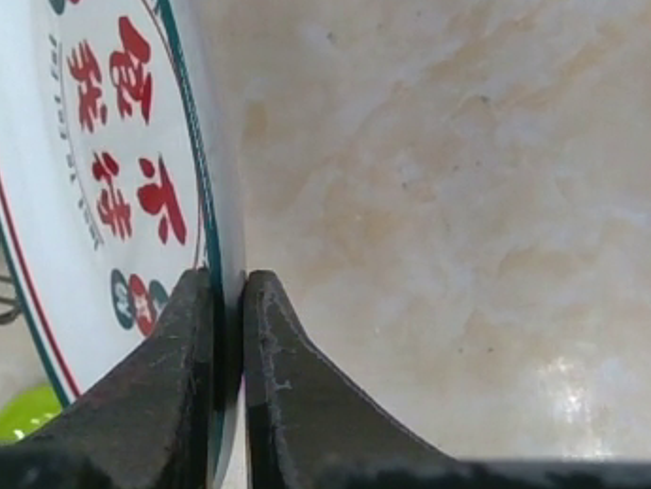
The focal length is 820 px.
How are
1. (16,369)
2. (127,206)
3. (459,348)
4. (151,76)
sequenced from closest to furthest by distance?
(151,76) < (127,206) < (459,348) < (16,369)

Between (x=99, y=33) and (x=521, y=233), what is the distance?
8.52 inches

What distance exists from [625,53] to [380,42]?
109 mm

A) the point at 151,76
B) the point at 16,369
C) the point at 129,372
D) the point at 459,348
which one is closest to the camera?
the point at 129,372

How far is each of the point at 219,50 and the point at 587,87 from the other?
0.615 feet

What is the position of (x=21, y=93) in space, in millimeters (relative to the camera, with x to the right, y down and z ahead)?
(-99, -49, 256)

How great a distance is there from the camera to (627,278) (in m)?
0.339

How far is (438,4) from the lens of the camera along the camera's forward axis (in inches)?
14.74

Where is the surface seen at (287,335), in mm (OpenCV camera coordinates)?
(-5, 12, 110)

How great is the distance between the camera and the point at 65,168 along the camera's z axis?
25.5cm

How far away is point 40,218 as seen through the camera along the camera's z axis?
0.868 feet

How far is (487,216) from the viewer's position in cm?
36.4

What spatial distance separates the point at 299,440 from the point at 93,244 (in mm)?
186

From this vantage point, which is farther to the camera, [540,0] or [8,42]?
[540,0]

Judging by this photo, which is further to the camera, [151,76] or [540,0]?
[540,0]

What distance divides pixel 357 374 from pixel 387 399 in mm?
18

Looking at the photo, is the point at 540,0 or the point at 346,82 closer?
the point at 540,0

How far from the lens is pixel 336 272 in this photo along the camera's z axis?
1.293 ft

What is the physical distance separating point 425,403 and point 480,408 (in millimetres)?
24

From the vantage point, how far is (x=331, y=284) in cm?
39.5

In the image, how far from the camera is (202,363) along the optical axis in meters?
0.103

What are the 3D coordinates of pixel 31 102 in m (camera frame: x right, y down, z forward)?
(-0.096, -0.046, 0.257)

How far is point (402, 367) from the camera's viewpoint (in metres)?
0.379
